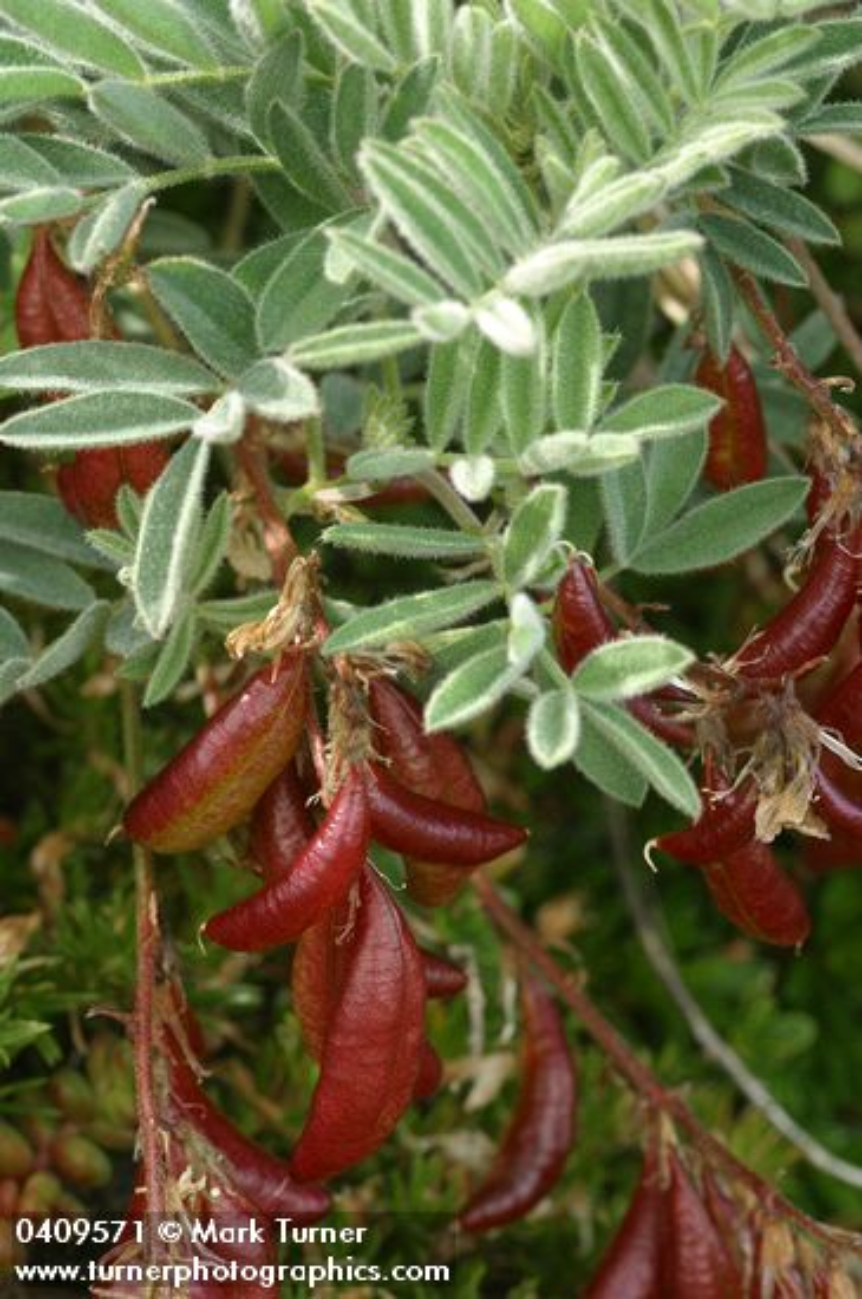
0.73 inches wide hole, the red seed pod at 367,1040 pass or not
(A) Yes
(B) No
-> (A)
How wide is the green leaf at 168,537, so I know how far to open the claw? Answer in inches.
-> 0.2 inches
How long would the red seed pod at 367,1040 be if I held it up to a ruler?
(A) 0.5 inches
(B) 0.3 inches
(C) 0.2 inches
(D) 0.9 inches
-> (D)
